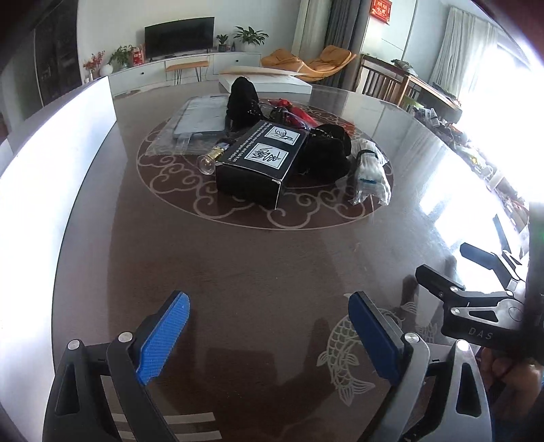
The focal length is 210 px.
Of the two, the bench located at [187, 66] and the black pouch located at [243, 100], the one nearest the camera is the black pouch.
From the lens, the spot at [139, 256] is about 14.2 cm away.
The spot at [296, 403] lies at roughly 9.8 cm from the camera.
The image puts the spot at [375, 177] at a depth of 17.7 cm.
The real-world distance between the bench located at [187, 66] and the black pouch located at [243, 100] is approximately 245.0 cm.
